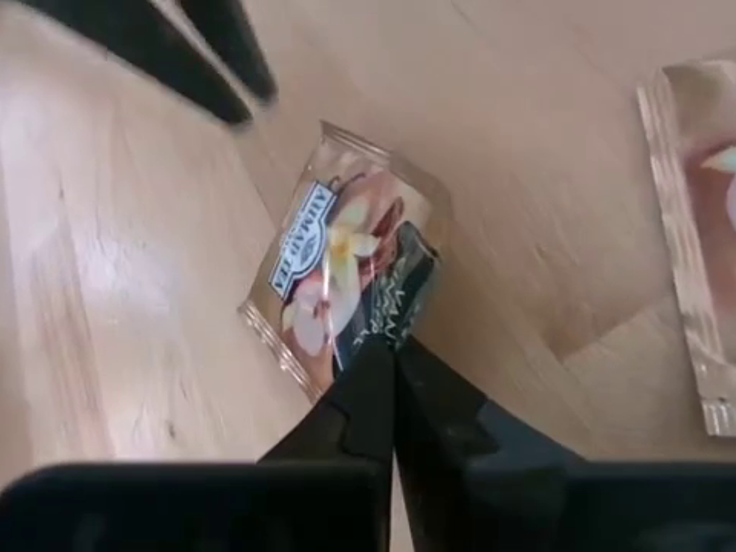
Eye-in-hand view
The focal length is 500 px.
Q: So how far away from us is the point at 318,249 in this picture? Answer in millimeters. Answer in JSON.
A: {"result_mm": 130}
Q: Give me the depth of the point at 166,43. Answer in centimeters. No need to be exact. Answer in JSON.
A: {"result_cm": 10}
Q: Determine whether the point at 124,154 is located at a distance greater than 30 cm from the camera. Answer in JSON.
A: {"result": false}
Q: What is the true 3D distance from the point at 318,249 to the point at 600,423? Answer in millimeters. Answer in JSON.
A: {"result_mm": 76}
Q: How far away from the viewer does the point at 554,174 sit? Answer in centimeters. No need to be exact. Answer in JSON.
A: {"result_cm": 12}
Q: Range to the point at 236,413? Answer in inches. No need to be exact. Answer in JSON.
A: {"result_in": 6}
